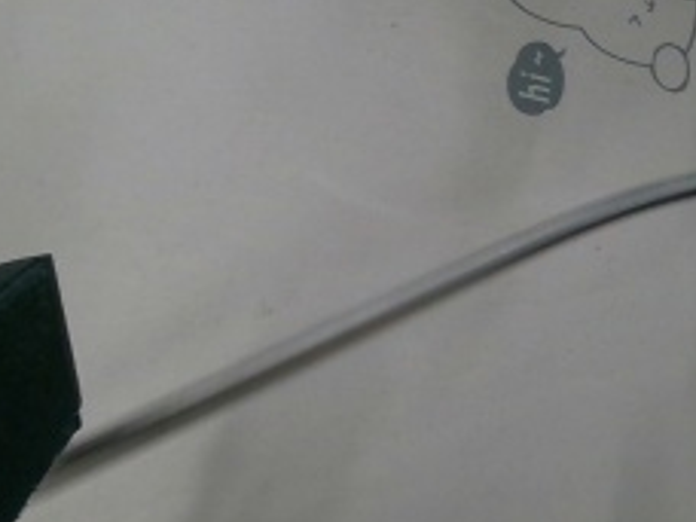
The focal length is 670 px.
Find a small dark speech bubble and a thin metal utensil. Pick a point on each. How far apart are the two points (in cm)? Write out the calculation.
Small dark speech bubble: at (535, 77), depth ≈ 21.4 cm
Thin metal utensil: at (135, 431), depth ≈ 15.6 cm
Offset in the image plane ≈ 15.4 cm
Depth offset = 21.4 − 15.6 = 5.8 cm
Total distance = √(offset in the image plane² + depth offset²) = √(15.4² + 5.8²) = 16.5 cm
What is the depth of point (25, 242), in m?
0.169
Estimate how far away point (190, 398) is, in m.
0.161
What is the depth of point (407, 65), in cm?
20.8
